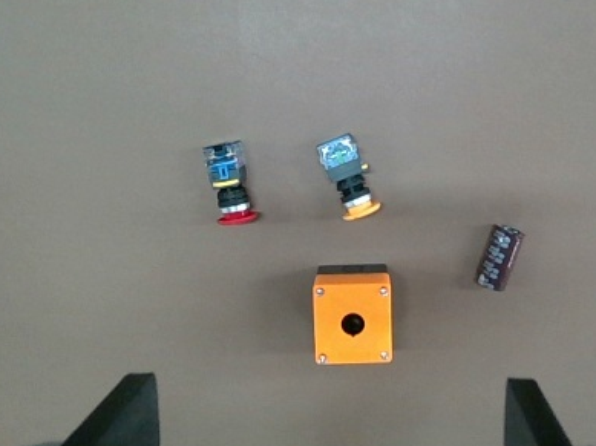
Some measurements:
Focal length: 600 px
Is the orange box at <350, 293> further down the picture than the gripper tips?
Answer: no
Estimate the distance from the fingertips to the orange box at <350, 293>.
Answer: 388 mm
